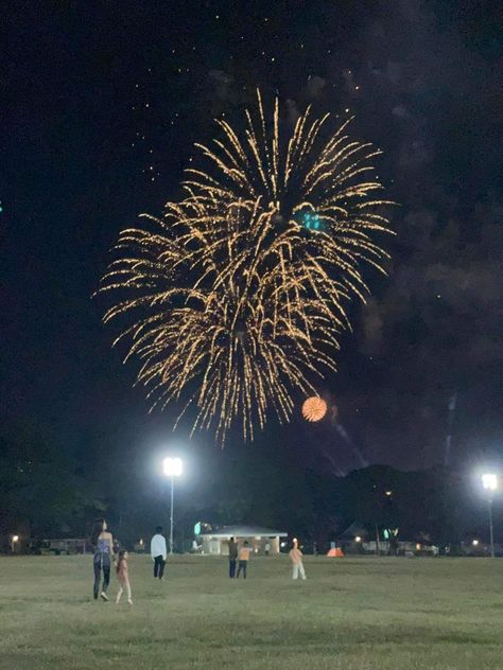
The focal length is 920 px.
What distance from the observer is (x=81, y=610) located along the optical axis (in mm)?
18781

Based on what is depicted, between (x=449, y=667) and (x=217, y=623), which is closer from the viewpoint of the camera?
(x=449, y=667)

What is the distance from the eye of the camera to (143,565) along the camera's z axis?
40438 millimetres

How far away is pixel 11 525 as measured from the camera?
245 feet

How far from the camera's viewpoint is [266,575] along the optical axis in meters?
33.3

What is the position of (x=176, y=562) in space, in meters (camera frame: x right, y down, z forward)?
(-3.68, 11.21, 45.41)

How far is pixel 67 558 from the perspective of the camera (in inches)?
2055

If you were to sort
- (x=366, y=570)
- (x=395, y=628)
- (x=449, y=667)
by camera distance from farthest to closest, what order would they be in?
(x=366, y=570) > (x=395, y=628) > (x=449, y=667)

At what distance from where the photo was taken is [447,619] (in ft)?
56.2

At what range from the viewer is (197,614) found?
1777cm

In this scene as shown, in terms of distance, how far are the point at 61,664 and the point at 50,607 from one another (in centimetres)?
801

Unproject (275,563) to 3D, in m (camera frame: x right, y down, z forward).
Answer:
(1.18, 11.27, 45.47)

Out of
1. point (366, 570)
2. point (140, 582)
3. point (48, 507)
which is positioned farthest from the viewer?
point (48, 507)

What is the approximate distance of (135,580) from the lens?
28.9 metres

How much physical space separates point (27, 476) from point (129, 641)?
206ft

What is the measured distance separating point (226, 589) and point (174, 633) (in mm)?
10697

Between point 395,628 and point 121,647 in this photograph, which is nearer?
point 121,647

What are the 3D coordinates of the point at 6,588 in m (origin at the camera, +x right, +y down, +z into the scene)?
(-6.66, 6.92, 25.11)

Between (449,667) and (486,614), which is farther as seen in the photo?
(486,614)

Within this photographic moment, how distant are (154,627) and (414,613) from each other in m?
5.69

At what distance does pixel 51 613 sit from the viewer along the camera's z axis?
18.0m

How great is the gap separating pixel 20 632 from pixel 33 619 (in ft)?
6.70

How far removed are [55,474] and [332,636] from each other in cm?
6357
